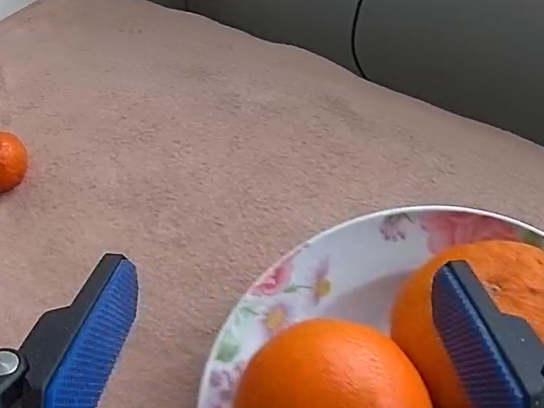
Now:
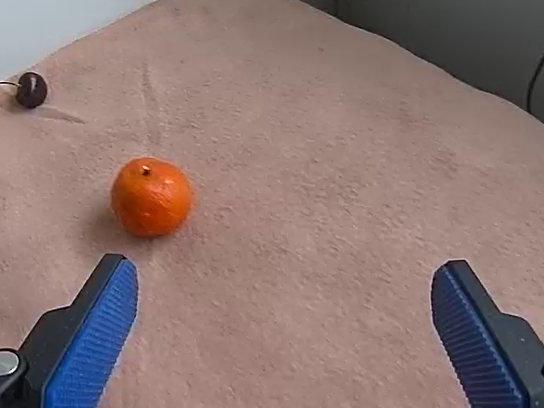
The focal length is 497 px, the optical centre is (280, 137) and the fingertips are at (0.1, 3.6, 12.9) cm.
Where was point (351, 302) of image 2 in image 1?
[143, 218]
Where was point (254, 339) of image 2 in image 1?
[69, 255]
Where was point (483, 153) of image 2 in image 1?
[266, 91]
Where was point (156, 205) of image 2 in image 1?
out of view
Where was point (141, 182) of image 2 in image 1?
out of view
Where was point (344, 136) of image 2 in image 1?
[148, 95]
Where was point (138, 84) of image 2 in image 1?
out of view
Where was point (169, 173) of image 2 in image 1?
[5, 138]
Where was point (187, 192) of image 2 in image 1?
[21, 152]
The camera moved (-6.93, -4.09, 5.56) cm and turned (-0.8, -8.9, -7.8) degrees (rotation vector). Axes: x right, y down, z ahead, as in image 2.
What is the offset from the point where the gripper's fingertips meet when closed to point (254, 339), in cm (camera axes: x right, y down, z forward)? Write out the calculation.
Match in image 1: (69, 255)
Lens distortion: large, but it has little effect on this depth
With the camera's turn undone = (69, 255) rotated by (0.8, 8.9, 7.8) degrees = (143, 219)
Parallax in y = 219 - 339 = -120 px
Pixels from centre = 219 - 137 = 82 px
Depth = (focal length × move down - pixels from centre × move ahead) / parallax = (497 × (-4.09) - 82 × 5.56) / (-120) = (-2032.73 - 455.92) / (-120) = -2488.65 / (-120) = 20.7 cm
Right of the camera ≈ -1.1 cm
Down from the camera ≈ 9.0 cm
From the fingertips = (right, down, depth) - fingertips = (-1.1, 9.0, 20.7) - (0.1, 3.6, 12.9) = (-1.2, 5.4, 7.8) cm
Would closing now pinch that exact spot? no
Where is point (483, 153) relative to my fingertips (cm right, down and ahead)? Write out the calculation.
Match in image 1: (266, 91)
Lens distortion: too large to triangulate
Estimated depth ≈ 26.5 cm
Right of the camera ≈ 11.5 cm
Down from the camera ≈ 0.9 cm
From the fingertips = (right, down, depth) - fingertips = (11.5, 0.9, 26.5) - (0.1, 3.6, 12.9) = (11.4, -2.7, 13.6) cm
Would closing now pinch that exact spot? no
